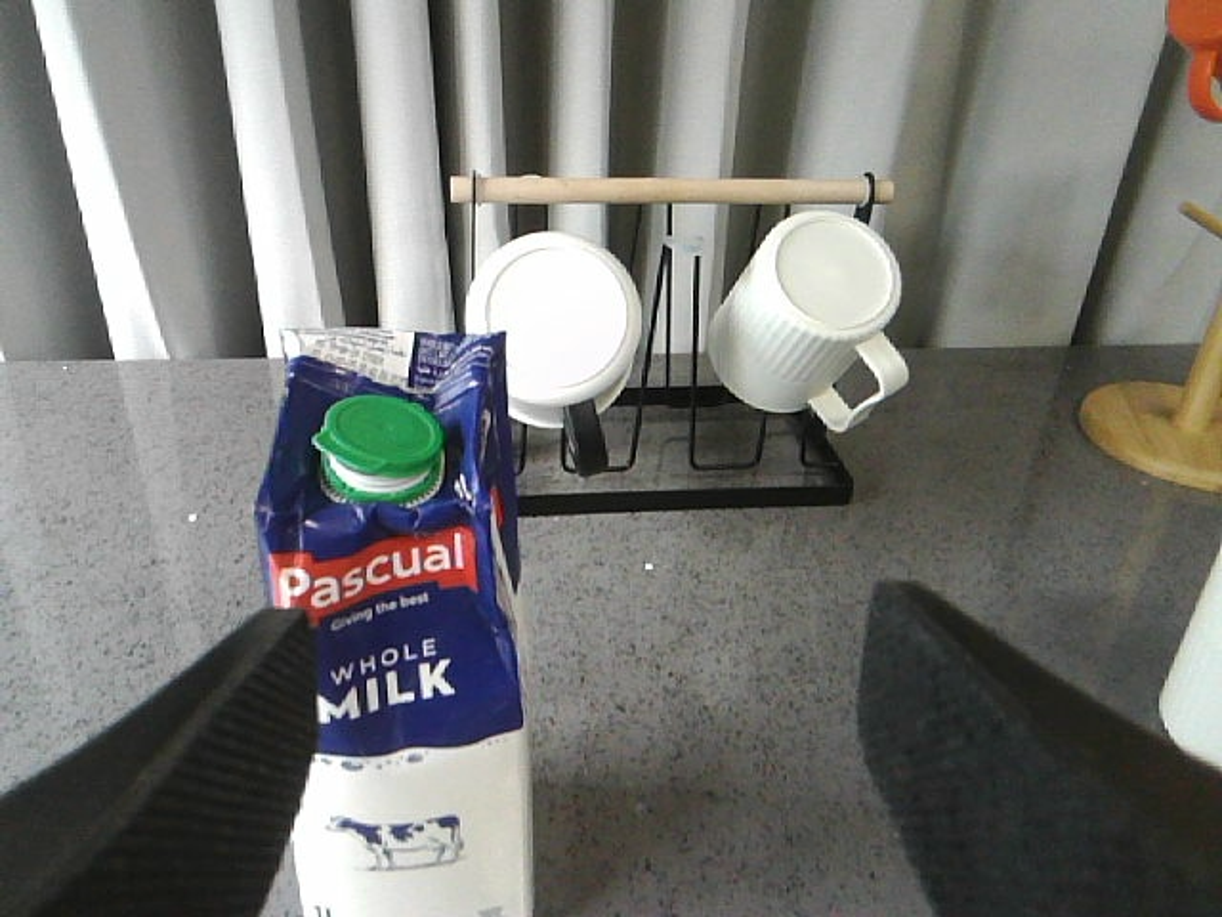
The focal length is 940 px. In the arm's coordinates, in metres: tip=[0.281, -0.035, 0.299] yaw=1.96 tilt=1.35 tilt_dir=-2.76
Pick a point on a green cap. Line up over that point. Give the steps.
Green cap: at (379, 444)
Where the gripper would land: below the picture
Error right in the picture ~ -0.054 m
Error up in the picture ~ 0.115 m
Picture right, in the arm's axes = (cos(yaw), sin(yaw)) = (cos(1.96), sin(1.96)) = (-0.379, 0.925)
Picture up, in the arm's axes = (-sin(yaw), cos(yaw)) = (-0.925, -0.379)
Move = error right * picture right + error up * picture up = -0.054 * (-0.379, 0.925) + 0.115 * (-0.925, -0.379) = (-0.086, -0.094) m
Target = tip + move = (0.281, -0.035) + (-0.086, -0.094) = (0.195, -0.129) m
Distance to move = sqrt((-0.086)**2 + (-0.094)**2) = 0.127 m
Lined up before moving (within 0.02 m)? 0.127 >= 0.02, so no
